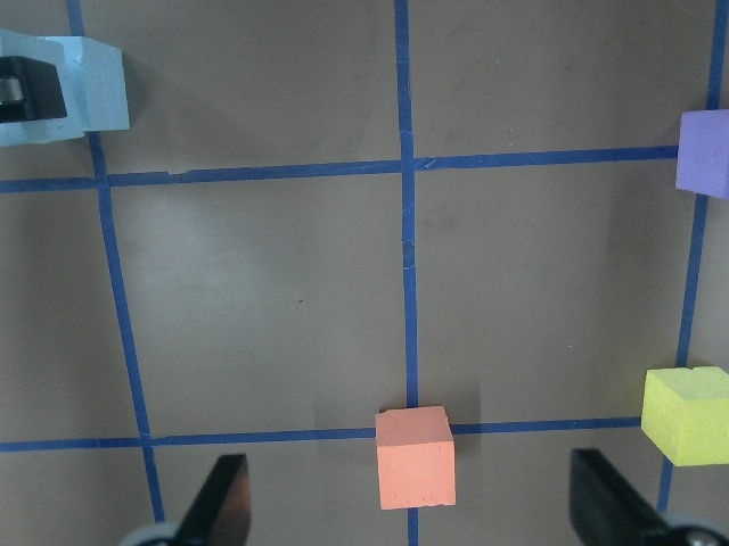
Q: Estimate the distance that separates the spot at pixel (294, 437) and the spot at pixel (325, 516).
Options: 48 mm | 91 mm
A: 91 mm
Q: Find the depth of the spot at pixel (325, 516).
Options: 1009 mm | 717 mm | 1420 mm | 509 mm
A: 509 mm
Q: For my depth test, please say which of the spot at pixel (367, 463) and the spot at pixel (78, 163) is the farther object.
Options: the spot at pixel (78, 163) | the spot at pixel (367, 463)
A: the spot at pixel (367, 463)
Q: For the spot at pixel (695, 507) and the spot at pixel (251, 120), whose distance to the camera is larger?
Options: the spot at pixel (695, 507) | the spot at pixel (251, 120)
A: the spot at pixel (695, 507)
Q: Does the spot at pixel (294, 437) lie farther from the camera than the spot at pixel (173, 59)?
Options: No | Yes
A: Yes
